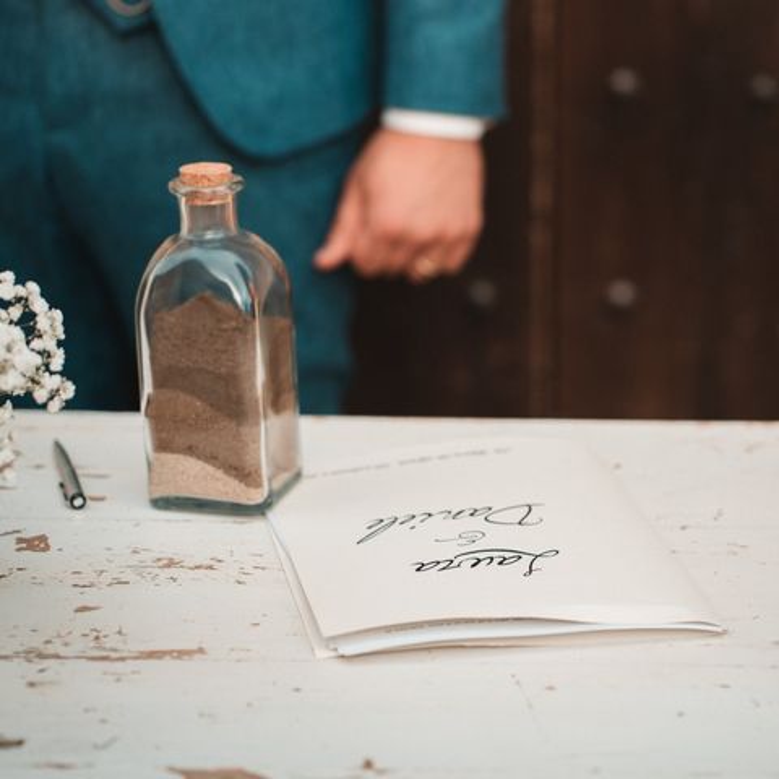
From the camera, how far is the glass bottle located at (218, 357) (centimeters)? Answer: 109.2 centimeters
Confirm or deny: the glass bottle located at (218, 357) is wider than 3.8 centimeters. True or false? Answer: true
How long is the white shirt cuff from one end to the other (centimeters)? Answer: 7.6 centimeters
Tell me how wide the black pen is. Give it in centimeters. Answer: 1.1 centimeters
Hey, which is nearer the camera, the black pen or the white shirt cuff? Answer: the black pen
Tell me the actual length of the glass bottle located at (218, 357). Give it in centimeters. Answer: 17.2 centimeters
